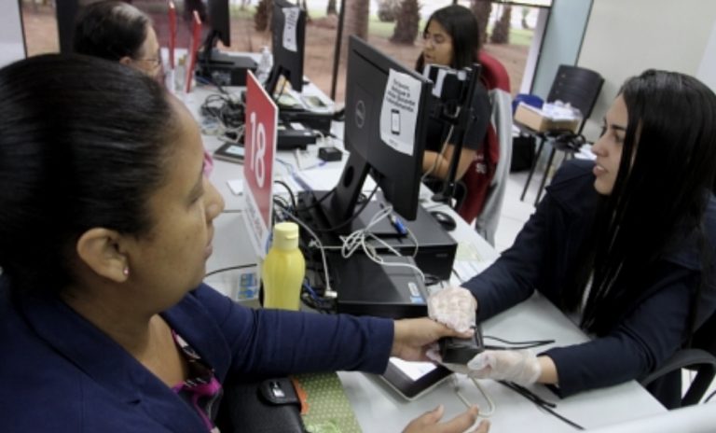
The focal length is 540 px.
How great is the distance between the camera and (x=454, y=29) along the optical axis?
2064mm

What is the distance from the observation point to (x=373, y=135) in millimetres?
1297

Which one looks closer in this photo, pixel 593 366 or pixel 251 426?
pixel 251 426

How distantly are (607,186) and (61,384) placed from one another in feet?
3.59

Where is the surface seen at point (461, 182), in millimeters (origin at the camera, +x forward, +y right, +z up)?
(2146, 415, 136)

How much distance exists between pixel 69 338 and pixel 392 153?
0.79 metres

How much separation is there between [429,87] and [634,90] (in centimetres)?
44

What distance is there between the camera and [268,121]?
1.06 meters

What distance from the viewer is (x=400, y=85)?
3.74 feet

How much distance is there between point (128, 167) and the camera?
546 mm

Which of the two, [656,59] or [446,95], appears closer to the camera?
[446,95]

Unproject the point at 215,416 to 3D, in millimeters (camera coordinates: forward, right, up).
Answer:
(833, -220, -310)

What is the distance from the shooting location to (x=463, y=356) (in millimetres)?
981

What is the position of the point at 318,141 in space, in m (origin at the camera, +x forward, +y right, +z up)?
(2.22, -0.16, 0.31)

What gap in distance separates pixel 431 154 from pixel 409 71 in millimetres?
926

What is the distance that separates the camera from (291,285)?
1.03 meters

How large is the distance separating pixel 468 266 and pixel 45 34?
3433 millimetres

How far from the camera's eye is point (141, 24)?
5.64 ft

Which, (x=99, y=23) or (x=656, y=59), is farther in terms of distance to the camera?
(x=656, y=59)

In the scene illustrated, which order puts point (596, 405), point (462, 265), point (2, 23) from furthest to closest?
point (2, 23) > point (462, 265) > point (596, 405)

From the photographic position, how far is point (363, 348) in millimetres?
975

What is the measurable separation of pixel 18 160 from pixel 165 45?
3.40 m

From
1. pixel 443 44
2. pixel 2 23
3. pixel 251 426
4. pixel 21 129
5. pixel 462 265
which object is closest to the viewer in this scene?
pixel 21 129
